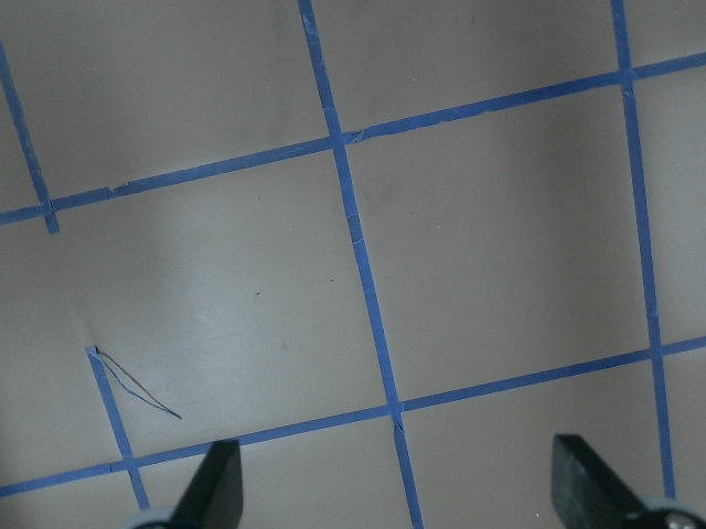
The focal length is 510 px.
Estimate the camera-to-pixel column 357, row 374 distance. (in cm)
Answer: Around 45.4 centimeters.
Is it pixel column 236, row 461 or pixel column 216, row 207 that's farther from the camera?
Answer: pixel column 216, row 207
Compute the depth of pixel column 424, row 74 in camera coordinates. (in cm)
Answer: Roughly 40.8 centimeters.
